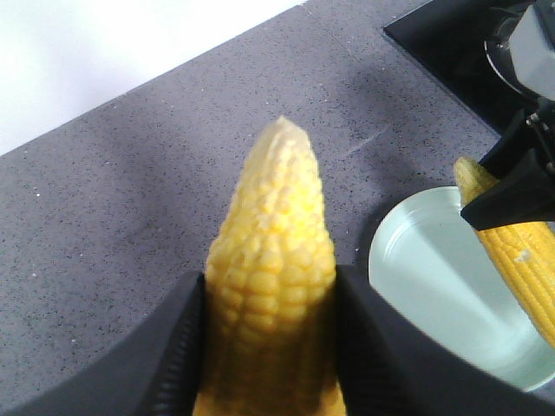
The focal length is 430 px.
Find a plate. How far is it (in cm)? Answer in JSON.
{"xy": [430, 268], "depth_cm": 41.9}
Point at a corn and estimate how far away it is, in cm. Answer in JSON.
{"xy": [269, 364], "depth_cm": 9.9}
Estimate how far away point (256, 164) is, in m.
0.11
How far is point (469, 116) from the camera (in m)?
0.51
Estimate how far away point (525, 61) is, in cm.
23.4
